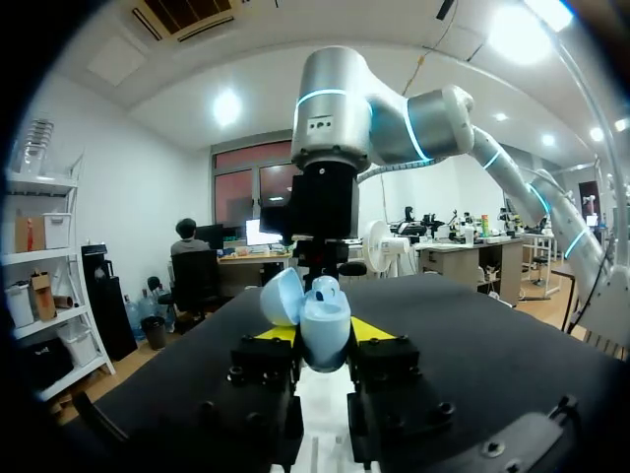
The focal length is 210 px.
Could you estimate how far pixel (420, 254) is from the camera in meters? Looking through the camera, pixel (420, 254) is about 1.74 meters away.
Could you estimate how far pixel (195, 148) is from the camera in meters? Looking through the camera, pixel (195, 148) is about 2.62 meters away.
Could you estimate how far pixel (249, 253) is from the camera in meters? Looking through the camera, pixel (249, 253) is about 2.16 meters away.
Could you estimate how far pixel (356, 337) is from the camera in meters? Looking through the camera, pixel (356, 337) is about 0.09 meters away.
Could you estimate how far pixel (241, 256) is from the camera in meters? Looking through the camera, pixel (241, 256) is about 2.09 meters away.
